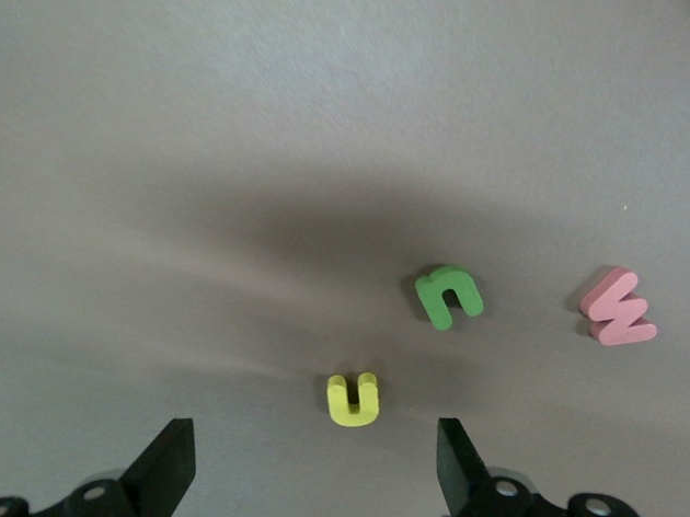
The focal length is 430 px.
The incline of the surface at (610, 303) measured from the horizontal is 1°.
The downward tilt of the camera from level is 72°.
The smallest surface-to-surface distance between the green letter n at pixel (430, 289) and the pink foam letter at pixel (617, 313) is 43mm.
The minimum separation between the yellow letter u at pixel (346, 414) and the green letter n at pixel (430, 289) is 38mm.
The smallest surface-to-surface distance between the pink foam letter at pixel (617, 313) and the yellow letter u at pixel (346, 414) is 94mm.
